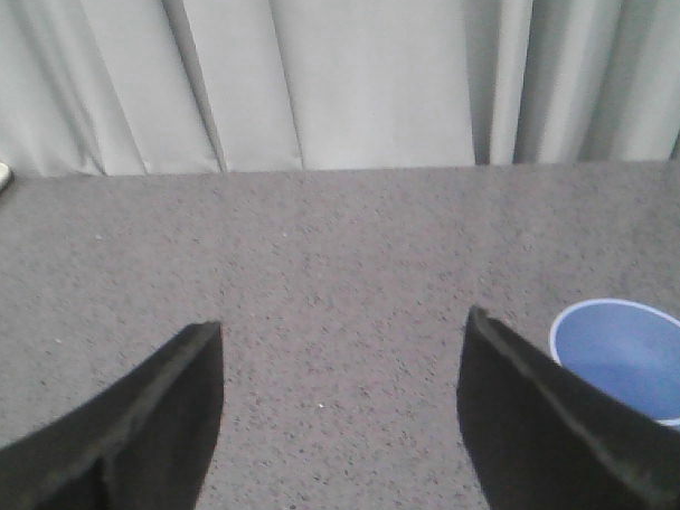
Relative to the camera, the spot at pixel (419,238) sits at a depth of 21 in.
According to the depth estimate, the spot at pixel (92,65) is 22 in from the camera.
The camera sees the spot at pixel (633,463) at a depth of 3 in.
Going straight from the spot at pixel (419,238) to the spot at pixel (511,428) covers 17 in.
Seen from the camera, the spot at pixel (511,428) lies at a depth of 4 in.
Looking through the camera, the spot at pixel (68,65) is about 22 in away.
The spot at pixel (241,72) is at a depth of 21 in.
